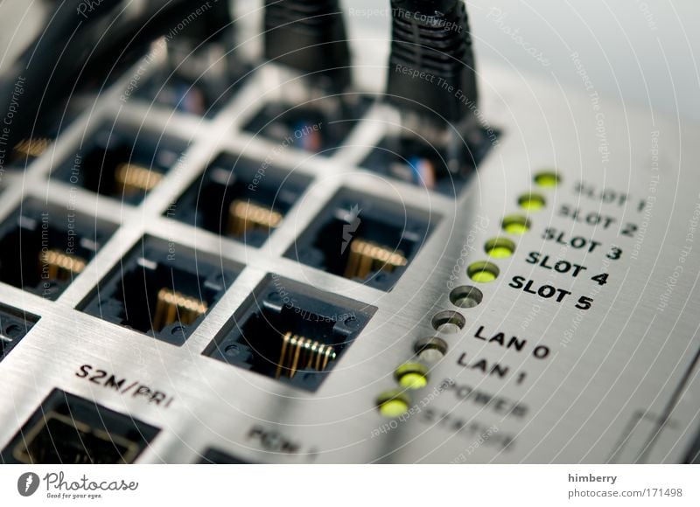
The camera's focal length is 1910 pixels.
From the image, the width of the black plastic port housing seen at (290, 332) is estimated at 1.4 centimeters.
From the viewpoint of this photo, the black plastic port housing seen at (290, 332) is 23.5 centimeters away.
